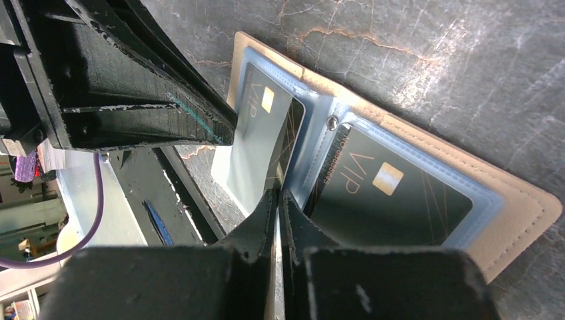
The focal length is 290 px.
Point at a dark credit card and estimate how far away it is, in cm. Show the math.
Position in the image: (379, 203)
Edges: (321, 169), (441, 242)
Apparent span = √((441 − 321)² + (242 − 169)²) = 140 px
Physical span ≈ 5.4 cm
Depth = focal length × physical span / apparent span = 290 × 5.4 / 140 = 11.2 cm
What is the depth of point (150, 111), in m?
0.147
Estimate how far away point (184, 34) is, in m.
0.211
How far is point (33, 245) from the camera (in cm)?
453.4
